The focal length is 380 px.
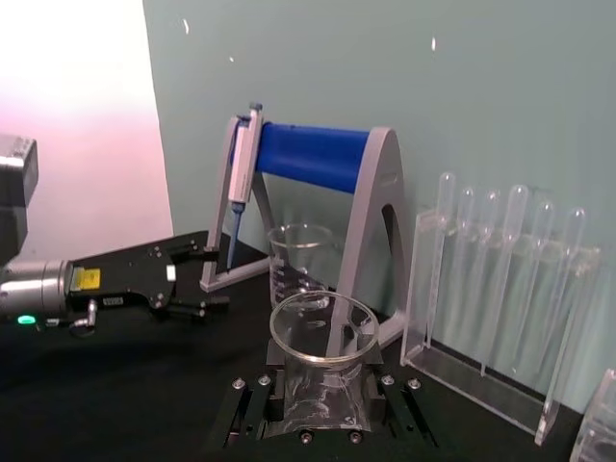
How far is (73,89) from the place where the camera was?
0.84 metres

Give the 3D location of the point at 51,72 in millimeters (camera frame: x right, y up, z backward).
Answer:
(-550, 344, -812)

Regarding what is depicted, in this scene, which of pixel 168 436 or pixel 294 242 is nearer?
pixel 168 436

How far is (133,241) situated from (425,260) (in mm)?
862

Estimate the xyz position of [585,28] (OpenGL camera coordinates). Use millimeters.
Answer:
(231, 168, -310)

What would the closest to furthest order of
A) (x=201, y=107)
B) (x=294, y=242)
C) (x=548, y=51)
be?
(x=548, y=51)
(x=294, y=242)
(x=201, y=107)

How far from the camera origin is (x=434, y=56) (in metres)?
0.41

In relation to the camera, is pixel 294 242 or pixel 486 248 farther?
pixel 294 242

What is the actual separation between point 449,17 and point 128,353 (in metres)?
0.53

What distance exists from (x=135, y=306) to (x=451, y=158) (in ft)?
1.22

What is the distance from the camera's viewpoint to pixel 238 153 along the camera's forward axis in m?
0.52

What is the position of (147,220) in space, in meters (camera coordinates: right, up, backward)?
(-0.433, 0.029, -1.036)

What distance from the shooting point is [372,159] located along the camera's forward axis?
0.38m

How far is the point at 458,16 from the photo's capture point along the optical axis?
0.38 m

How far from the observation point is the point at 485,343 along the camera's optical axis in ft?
1.43

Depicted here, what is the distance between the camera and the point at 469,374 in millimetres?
425

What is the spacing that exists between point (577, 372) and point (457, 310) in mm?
127

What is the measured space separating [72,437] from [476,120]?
0.50 m

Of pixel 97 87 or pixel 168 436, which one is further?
pixel 97 87

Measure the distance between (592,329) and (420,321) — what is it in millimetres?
167

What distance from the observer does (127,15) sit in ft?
2.81

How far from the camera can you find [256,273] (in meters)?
0.67

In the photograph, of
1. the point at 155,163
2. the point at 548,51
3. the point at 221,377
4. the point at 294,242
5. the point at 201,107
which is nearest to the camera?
the point at 548,51
